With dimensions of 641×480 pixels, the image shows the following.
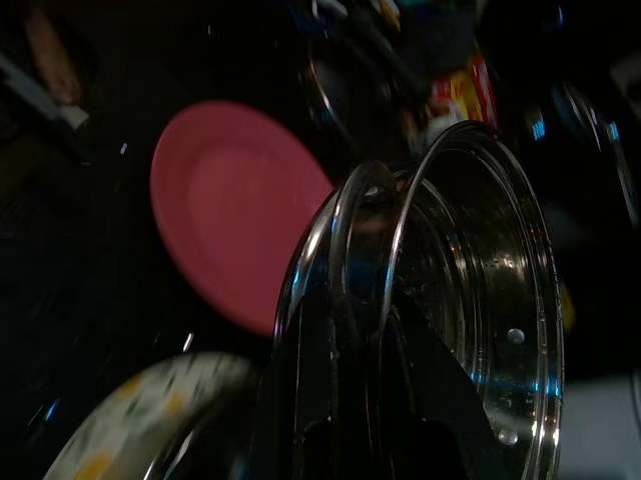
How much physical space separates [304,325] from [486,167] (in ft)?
0.402

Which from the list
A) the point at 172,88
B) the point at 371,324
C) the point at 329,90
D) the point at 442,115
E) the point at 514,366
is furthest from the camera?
the point at 442,115

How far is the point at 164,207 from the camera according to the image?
28.9 centimetres

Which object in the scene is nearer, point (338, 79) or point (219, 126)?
point (219, 126)

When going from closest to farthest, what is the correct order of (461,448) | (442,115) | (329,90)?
1. (461,448)
2. (329,90)
3. (442,115)

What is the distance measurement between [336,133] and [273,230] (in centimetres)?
20.6

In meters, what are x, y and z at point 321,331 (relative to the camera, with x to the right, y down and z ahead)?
(0.000, 0.020, 0.080)

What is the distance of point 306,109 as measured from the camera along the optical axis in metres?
0.513

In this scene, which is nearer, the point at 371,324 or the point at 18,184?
the point at 371,324

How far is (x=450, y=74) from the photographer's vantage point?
754mm

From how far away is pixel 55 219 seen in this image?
0.793 ft

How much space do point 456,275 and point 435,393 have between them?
0.433 ft

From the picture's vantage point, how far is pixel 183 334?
0.892ft

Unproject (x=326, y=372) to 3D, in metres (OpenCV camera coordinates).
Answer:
(0.001, 0.025, 0.071)

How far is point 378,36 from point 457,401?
71.3cm

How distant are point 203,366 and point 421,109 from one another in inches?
24.03

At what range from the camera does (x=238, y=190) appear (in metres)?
0.369

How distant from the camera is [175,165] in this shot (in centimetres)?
31.6

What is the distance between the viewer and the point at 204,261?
0.303 m

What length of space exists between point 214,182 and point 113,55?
126 millimetres

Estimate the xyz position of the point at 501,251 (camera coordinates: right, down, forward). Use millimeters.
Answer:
(86, 9, 193)

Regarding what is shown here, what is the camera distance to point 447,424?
0.208 feet

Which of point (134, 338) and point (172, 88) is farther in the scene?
point (172, 88)
